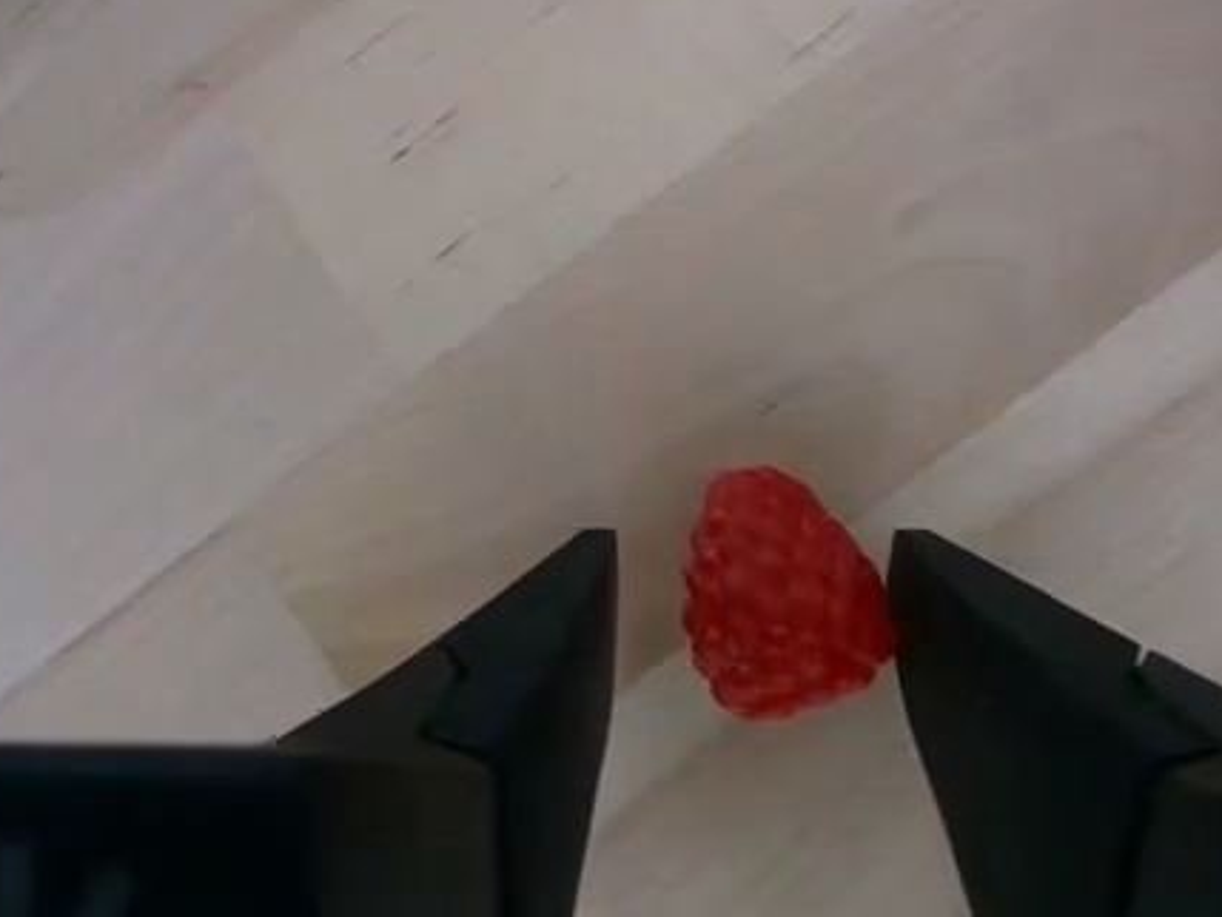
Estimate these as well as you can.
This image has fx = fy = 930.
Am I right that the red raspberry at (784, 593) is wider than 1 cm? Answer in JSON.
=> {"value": true}
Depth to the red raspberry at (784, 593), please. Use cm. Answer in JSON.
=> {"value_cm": 9.6}
